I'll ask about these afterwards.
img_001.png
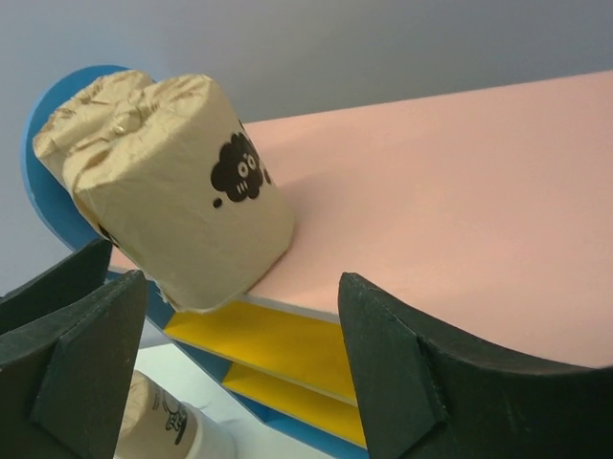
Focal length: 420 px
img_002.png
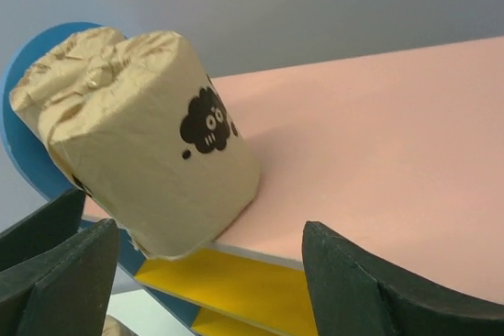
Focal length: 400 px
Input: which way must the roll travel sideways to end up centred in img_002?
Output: Right.
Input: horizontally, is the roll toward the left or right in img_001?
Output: Left.
